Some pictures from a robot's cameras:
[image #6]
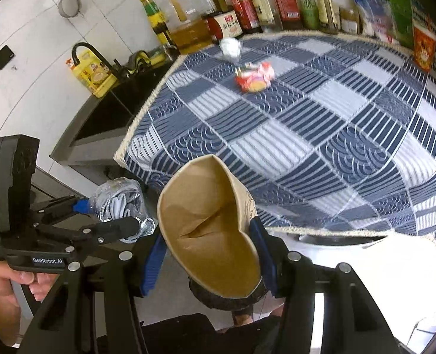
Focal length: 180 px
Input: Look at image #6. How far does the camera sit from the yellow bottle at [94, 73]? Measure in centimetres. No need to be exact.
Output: 57
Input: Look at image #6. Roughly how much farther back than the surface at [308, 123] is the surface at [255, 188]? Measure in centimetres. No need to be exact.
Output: 6
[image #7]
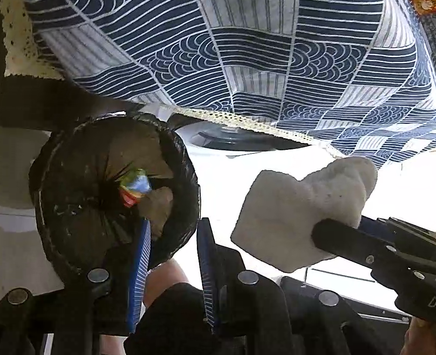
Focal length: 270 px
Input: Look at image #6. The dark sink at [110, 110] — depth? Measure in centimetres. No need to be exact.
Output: 68
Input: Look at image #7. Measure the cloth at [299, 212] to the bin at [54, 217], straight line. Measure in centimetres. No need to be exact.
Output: 33
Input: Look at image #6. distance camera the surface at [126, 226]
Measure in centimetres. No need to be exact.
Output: 14
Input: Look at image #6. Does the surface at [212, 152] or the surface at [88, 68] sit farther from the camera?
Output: surface at [88, 68]
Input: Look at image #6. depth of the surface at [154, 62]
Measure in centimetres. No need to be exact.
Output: 55
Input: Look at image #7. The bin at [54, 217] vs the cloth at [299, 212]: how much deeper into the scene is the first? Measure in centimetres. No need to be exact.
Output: 18
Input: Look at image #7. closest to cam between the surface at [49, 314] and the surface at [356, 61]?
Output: surface at [49, 314]
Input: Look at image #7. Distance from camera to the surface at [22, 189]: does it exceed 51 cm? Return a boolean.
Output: true
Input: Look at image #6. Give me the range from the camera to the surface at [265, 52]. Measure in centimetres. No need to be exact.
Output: 34
